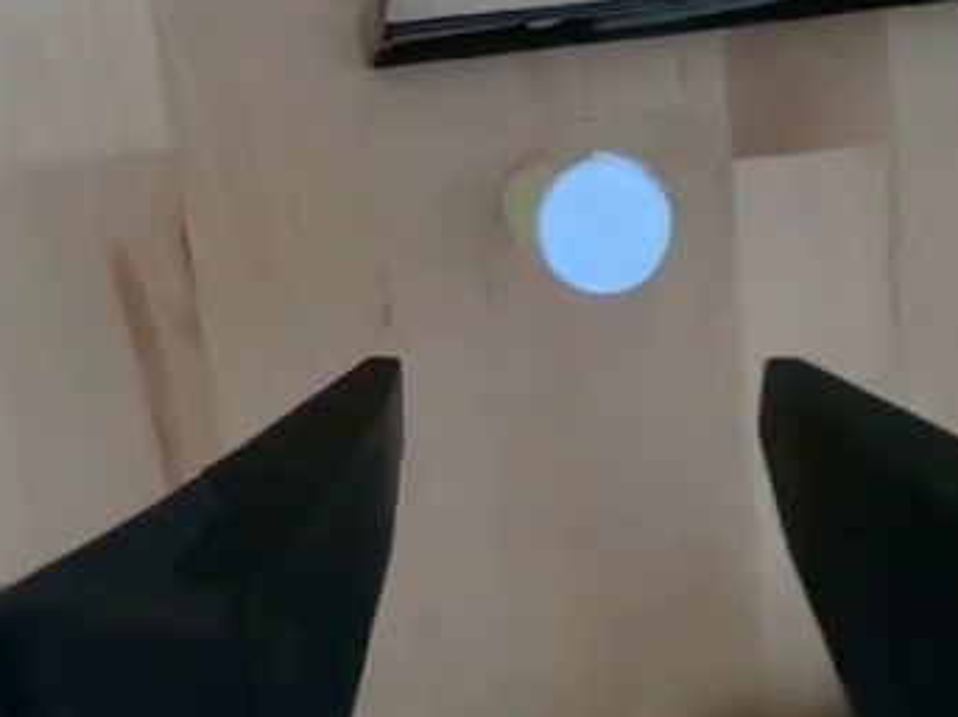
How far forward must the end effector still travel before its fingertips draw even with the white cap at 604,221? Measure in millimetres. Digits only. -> 68
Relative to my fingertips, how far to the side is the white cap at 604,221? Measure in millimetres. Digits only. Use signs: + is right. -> 8
